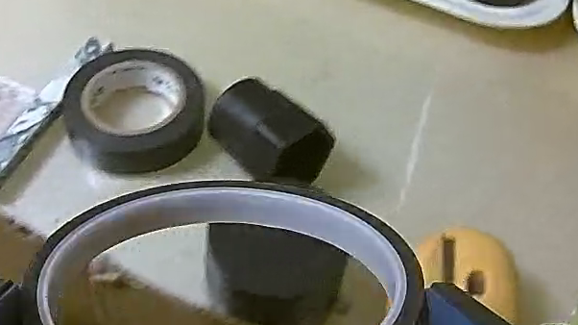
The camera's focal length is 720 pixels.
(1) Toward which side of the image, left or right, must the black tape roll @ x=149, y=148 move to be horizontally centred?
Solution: Right.
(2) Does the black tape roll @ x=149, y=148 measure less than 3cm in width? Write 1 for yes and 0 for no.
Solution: 0
